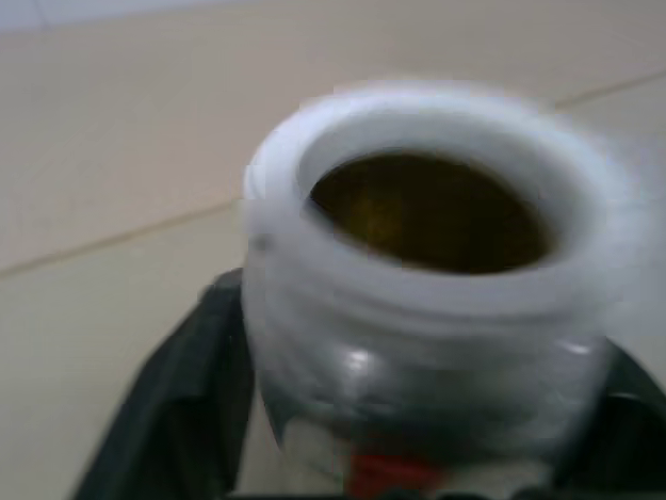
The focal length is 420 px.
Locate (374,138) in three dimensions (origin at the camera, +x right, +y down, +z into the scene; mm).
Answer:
(8, -21, 78)

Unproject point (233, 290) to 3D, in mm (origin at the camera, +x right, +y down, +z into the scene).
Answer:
(-17, 7, 74)

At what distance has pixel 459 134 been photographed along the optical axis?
79 millimetres

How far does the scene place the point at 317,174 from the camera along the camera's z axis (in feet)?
0.234

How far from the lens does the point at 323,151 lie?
75mm

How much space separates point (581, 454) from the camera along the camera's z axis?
65 mm

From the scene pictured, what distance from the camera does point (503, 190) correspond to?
0.235 ft

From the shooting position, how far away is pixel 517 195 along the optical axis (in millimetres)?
72

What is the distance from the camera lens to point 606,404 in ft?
0.208

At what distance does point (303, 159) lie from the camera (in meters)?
0.074

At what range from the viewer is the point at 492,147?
0.261 feet
